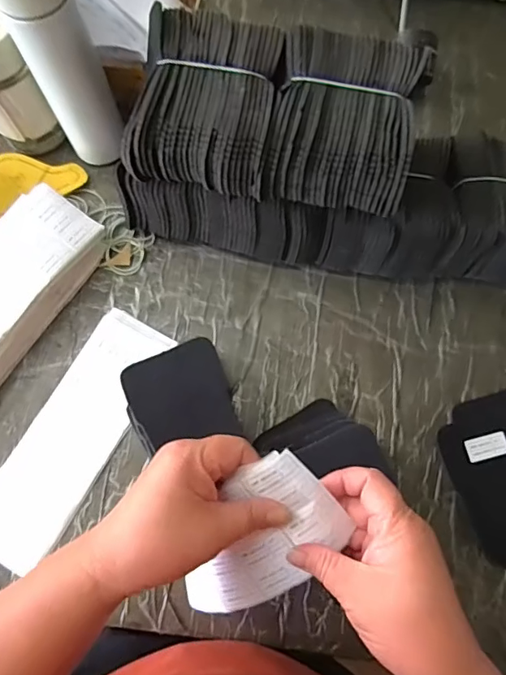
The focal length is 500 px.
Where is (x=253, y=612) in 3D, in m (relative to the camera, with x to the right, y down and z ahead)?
(0.000, 0.255, 0.460)

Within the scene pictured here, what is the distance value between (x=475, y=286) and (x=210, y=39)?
361 millimetres

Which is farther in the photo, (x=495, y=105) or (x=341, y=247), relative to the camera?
(x=495, y=105)

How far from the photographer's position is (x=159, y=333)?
535 mm

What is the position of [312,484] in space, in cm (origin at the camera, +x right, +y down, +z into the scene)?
(3.8, 9.4, 31.8)

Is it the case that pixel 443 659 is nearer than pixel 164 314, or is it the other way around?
pixel 443 659

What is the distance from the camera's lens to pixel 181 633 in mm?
455

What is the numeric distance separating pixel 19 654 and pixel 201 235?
39.8cm

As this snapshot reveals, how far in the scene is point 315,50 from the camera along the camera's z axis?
0.416 meters

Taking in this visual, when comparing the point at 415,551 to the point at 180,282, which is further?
the point at 180,282

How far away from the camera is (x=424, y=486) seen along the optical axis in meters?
0.488

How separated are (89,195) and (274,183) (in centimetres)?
26.1

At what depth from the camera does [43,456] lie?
50.2cm

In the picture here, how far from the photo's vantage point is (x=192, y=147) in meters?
0.412

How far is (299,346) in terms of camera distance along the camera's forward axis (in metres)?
0.531

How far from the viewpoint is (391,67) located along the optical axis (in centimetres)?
41.1

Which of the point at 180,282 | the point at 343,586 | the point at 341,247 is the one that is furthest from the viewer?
the point at 180,282

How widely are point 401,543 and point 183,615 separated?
26.7 centimetres

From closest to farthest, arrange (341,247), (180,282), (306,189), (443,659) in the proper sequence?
1. (443,659)
2. (306,189)
3. (341,247)
4. (180,282)

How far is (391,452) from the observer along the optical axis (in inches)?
19.65

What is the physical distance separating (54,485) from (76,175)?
34.2cm

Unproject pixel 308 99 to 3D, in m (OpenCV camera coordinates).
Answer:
(0.045, -0.194, 0.406)

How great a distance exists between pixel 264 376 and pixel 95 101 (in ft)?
1.076
